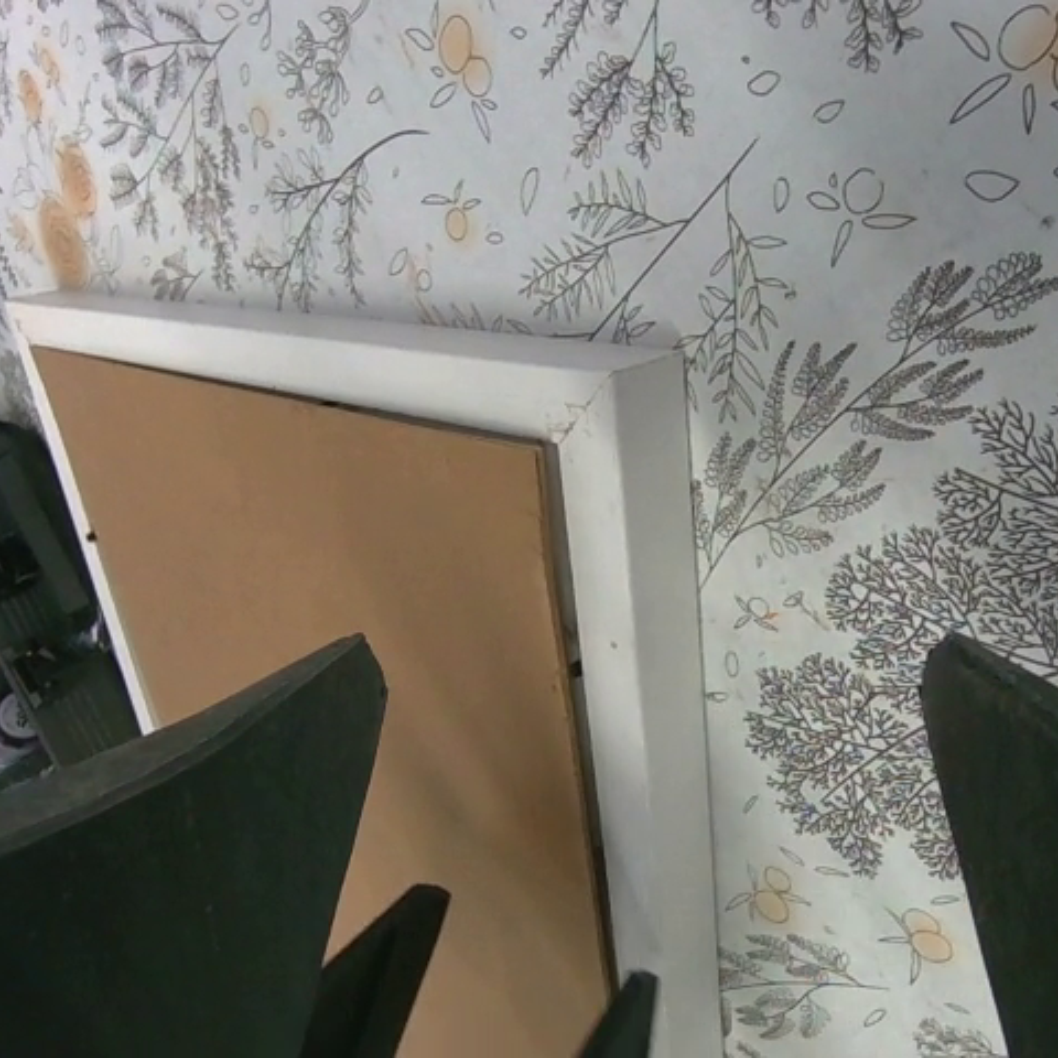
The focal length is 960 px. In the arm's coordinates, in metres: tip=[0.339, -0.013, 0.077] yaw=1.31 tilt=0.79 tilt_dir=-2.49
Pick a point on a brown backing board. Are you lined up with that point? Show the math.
Brown backing board: at (305, 523)
Spot straight below the gripper: (868, 514)
Error right in the image ≈ -0.169 m
Error up in the image ≈ -0.036 m
Image right, in the arm's axes = (cos(yaw), sin(yaw)) = (cos(1.31), sin(1.31)) = (0.258, 0.966)
Image up, in the arm's axes = (-sin(yaw), cos(yaw)) = (-0.966, 0.258)
Move = error right × image right + error up × image up = -0.169 × (0.258, 0.966) + (-0.036) × (-0.966, 0.258) = (-0.009, -0.173) m
Goal = tip + move = (0.339, -0.013) + (-0.009, -0.173) = (0.330, -0.186) m
Distance to move = √((-0.009)² + (-0.173)²) = 0.173 m
Lined up (within 0.02 m)? 0.173 ≥ 0.02, so no
